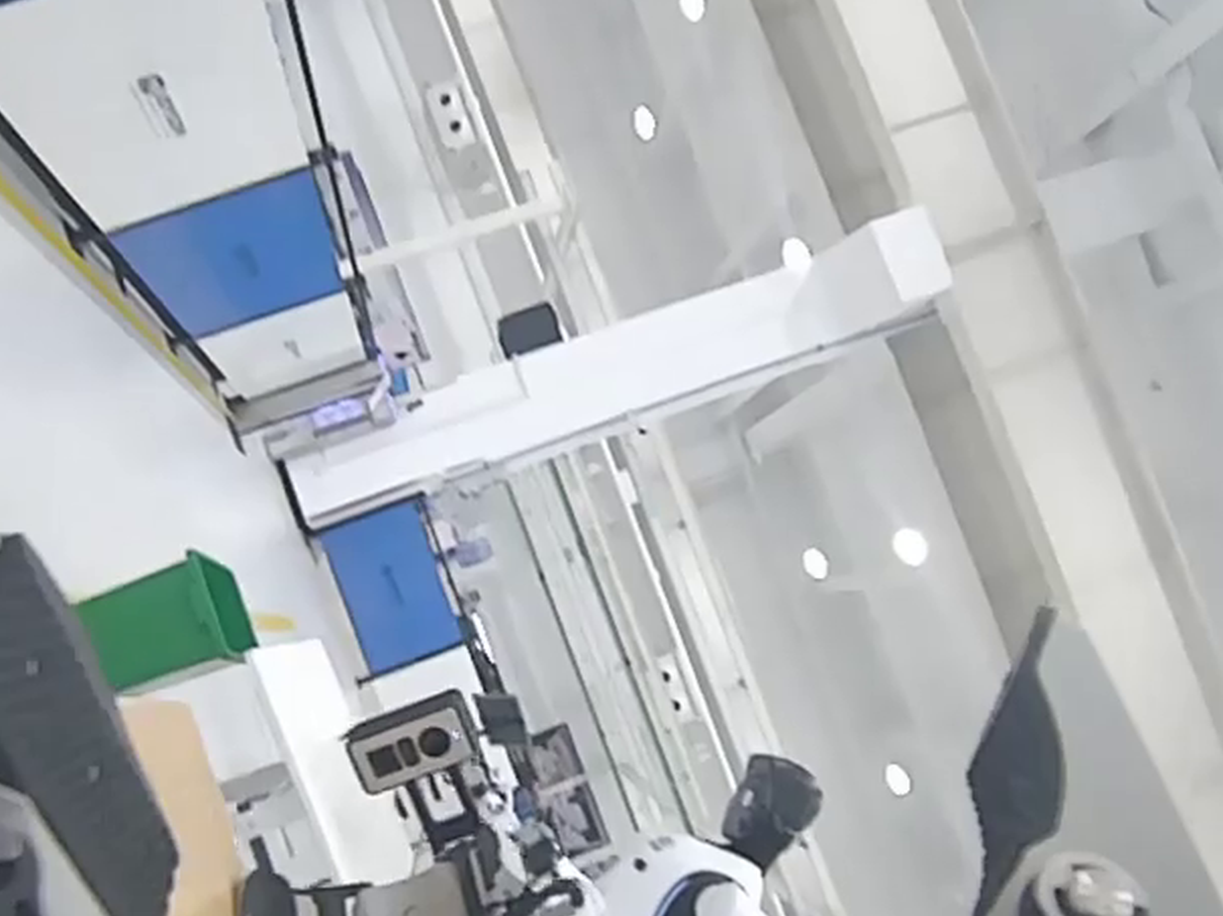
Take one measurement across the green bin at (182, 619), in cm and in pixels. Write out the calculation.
Physical span ~ 23.0 cm
Edge pixels: (147, 577), (190, 674)
Span in the image = sqrt((190 - 147)**2 + (674 - 577)**2) = 106 px
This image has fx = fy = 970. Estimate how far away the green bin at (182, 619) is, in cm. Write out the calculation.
Depth = focal length * physical span / span in the image = 970 * 23.0 / 106 = 210.5 cm
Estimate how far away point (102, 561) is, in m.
2.974
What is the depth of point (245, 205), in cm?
400.4
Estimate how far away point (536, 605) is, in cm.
754.5
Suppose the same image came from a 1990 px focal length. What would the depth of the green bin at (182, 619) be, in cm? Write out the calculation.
Depth = focal length * physical span / span in the image = 1990 * 23.0 / 106 = 431.8 cm
